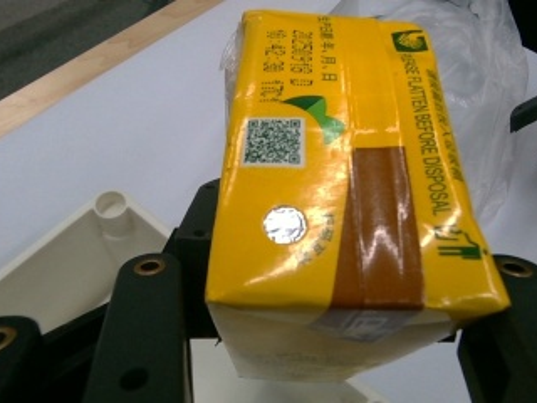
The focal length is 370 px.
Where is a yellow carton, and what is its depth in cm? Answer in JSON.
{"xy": [343, 177], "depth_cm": 7.1}
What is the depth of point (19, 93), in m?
0.348
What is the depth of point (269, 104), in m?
0.078
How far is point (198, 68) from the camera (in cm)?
37.6
